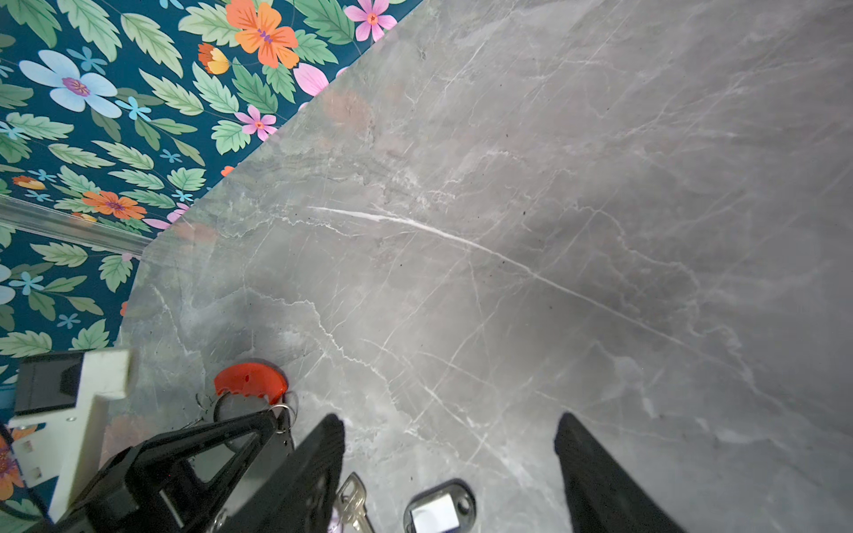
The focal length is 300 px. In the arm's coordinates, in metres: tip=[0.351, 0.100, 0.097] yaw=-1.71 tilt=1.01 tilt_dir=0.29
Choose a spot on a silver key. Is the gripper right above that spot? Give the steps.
Silver key: at (351, 498)
Where the gripper would land: (530, 414)
Gap right in the picture ≈ -0.127 m
Gap up in the picture ≈ -0.050 m
Picture right, in the arm's axes = (cos(yaw), sin(yaw)) = (cos(-1.71), sin(-1.71)) = (-0.139, -0.990)
Picture up, in the arm's axes = (-sin(yaw), cos(yaw)) = (0.990, -0.139)
Move = gap right · picture right + gap up · picture up = -0.127 · (-0.139, -0.990) + (-0.050) · (0.990, -0.139) = (-0.032, 0.133) m
Target = tip + move = (0.351, 0.100) + (-0.032, 0.133) = (0.319, 0.233) m
Distance to move = √((-0.032)² + 0.133²) = 0.137 m
Lined up (within 0.02 m)? 0.137 ≥ 0.02, so no
